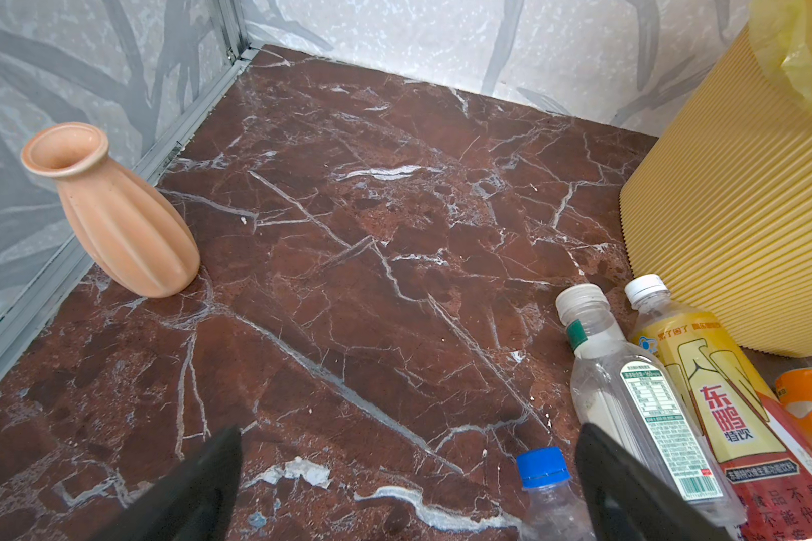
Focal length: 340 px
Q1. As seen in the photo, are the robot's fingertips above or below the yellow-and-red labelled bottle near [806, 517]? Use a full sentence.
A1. The robot's fingertips appear above the yellow-and-red labelled bottle near [806, 517] in the photo.

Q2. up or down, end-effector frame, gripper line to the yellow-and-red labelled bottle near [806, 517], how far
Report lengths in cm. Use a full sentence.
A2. According to the wrist camera, the yellow-and-red labelled bottle near [806, 517] sits relative to the claw's center line at 12.5 cm down.

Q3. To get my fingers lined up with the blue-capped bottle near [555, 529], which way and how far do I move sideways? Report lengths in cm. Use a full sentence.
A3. Lining my fingers up with the blue-capped bottle near [555, 529] takes a sideways move of 8.9 cm to the right.

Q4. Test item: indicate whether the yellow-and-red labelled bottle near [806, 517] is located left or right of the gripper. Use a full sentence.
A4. For alignment with the yellow-and-red labelled bottle near [806, 517], the direction of travel is right.

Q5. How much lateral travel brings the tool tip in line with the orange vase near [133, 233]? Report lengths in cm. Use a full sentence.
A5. The lateral move that lines the hand up with the orange vase near [133, 233] is 17.5 cm to the left.

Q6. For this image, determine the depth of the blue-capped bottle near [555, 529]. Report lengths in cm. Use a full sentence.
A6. Measured from the camera, the blue-capped bottle near [555, 529] is 20.1 cm away.

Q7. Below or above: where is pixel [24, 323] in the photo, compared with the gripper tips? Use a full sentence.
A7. Pixel [24, 323] appears above the gripper tips in the photo.

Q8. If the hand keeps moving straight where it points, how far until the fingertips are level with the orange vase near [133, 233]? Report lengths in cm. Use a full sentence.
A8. The axial distance from the jaws to the orange vase near [133, 233] is 14.2 cm.

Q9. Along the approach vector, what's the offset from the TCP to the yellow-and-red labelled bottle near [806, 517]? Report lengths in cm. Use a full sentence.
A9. Along where the gripper points, the separation between its tips and the yellow-and-red labelled bottle near [806, 517] is 4.6 cm.

